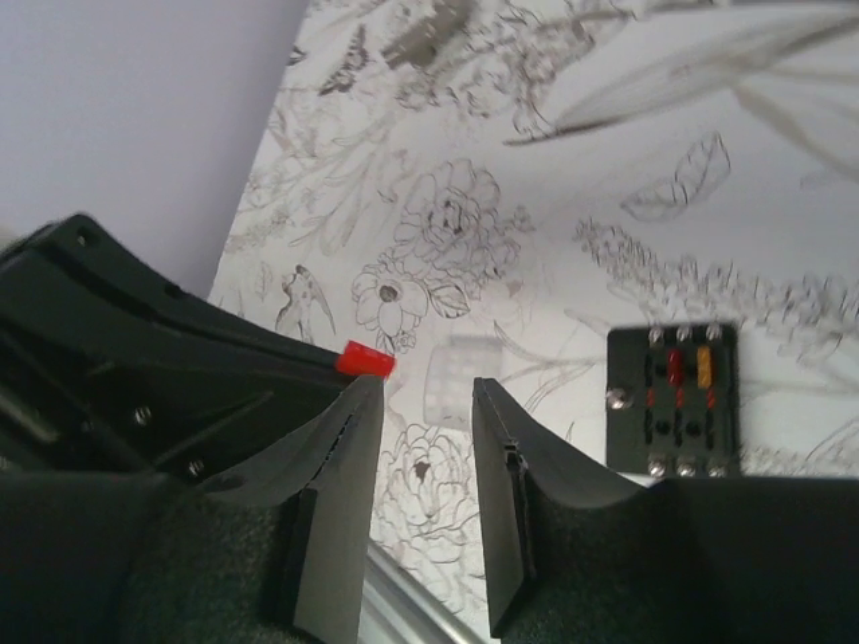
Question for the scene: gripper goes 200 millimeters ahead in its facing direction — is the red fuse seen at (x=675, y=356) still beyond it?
No.
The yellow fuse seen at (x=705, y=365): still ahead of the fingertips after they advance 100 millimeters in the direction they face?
No.
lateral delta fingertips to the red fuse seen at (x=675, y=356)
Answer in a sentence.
It comes to 131 millimeters to the right.
